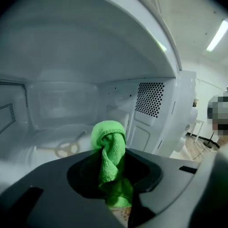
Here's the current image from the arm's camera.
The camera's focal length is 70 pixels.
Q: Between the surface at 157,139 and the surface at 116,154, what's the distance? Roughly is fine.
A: about 3 inches
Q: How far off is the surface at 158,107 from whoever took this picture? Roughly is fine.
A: about 4 inches
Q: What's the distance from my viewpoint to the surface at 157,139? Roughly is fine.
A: about 4 inches
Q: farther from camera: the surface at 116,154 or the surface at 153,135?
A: the surface at 153,135
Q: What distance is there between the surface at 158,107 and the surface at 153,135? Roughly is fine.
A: about 2 inches
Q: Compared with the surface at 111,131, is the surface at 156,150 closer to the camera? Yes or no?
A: no
